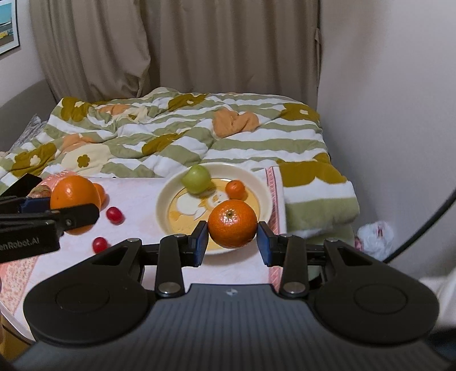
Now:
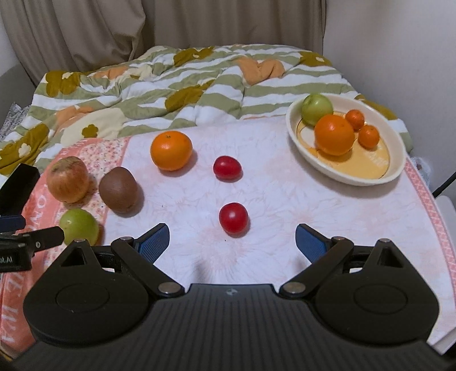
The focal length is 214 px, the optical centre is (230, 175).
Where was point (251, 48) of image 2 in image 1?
[241, 98]
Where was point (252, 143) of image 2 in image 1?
[143, 201]
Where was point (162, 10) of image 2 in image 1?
[167, 54]
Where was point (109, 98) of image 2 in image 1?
[107, 133]
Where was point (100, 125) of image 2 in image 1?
[92, 157]
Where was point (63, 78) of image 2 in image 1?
[75, 106]
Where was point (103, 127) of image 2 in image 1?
[94, 159]
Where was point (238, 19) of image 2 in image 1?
[235, 67]
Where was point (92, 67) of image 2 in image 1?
[104, 97]
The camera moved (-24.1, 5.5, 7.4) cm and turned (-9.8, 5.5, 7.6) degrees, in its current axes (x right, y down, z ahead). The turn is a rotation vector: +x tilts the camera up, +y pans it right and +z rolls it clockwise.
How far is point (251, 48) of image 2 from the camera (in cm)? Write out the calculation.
Match in image 1: (241, 98)
Lens distortion: too large to triangulate
Depth by eye ≈ 106.8 cm
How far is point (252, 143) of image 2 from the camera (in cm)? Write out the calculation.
Match in image 1: (143, 201)
Lens distortion: too large to triangulate
Depth by eye ≈ 31.2 cm
